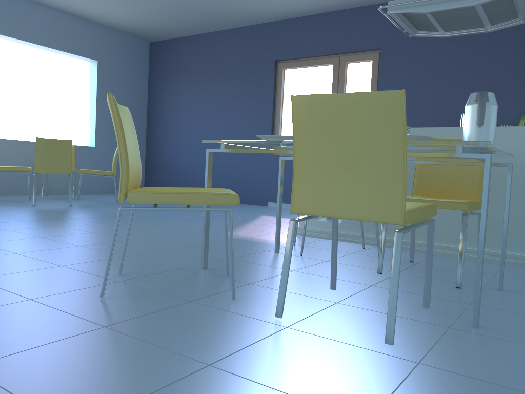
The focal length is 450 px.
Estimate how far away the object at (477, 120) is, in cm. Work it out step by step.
Endpoints: (480, 91), (480, 141)
Actual size ~ 19.5 cm
Apparent size = 141 - 91 = 50 px
Depth = focal length * actual size / apparent size = 450 * 19.5 / 50 = 175.5 cm
